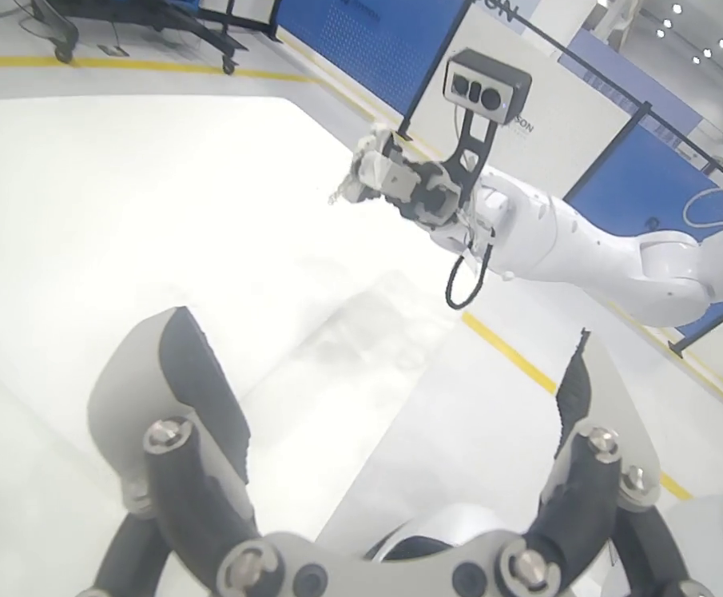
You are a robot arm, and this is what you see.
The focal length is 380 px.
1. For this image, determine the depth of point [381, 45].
Approximately 326.3 cm.
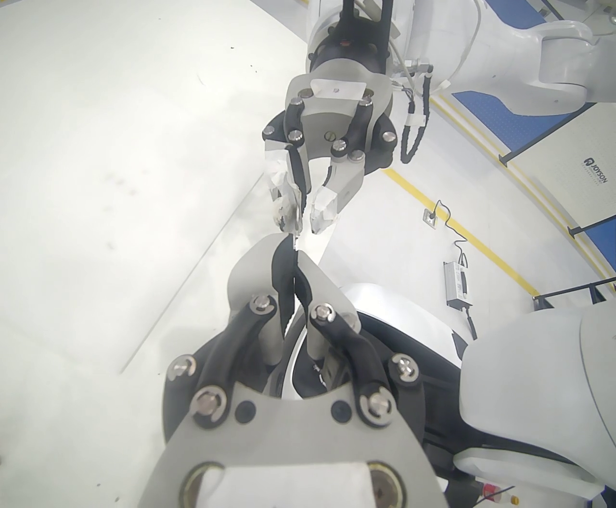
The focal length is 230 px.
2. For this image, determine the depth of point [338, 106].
Approximately 14.7 cm.
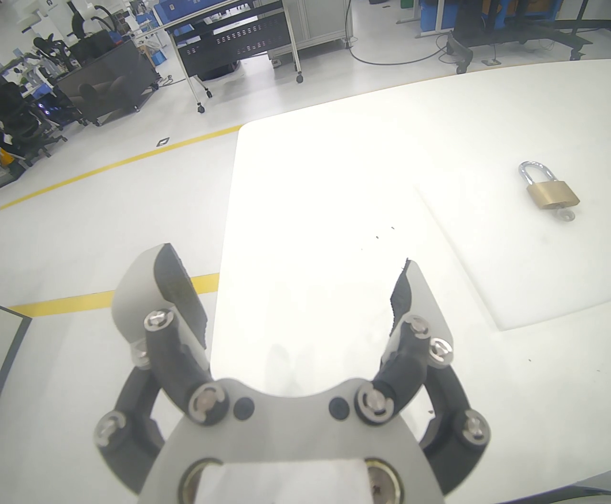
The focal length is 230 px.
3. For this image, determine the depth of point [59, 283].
Approximately 135.5 cm.
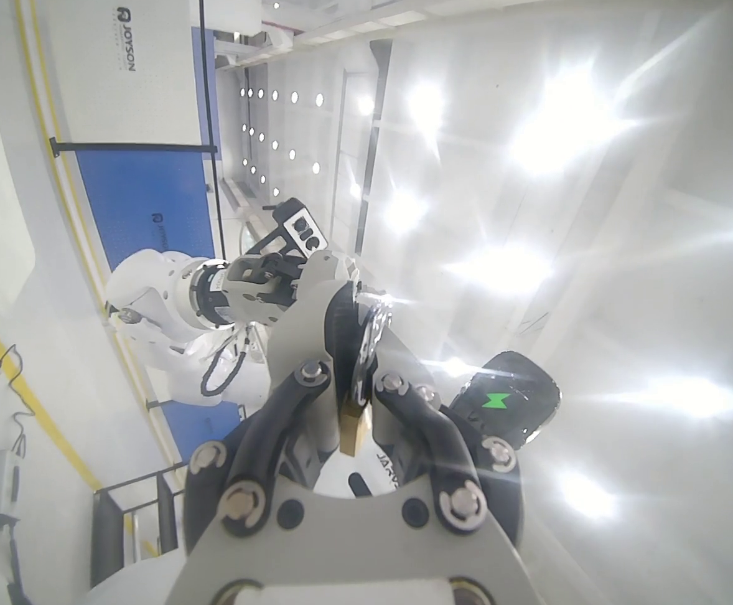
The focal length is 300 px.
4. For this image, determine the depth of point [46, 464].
Approximately 133.8 cm.
